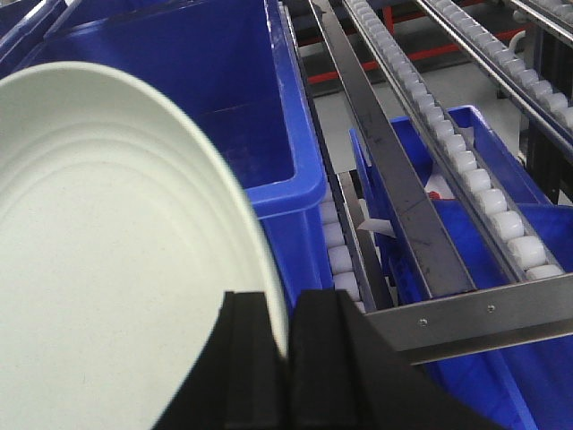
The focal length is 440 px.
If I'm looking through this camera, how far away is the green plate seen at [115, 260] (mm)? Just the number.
164
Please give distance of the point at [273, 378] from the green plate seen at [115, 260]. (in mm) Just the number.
103
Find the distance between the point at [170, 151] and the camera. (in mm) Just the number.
141
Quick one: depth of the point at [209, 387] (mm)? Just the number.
79
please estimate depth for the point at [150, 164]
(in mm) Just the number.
152
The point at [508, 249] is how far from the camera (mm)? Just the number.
430
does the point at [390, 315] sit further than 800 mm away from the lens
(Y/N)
N.
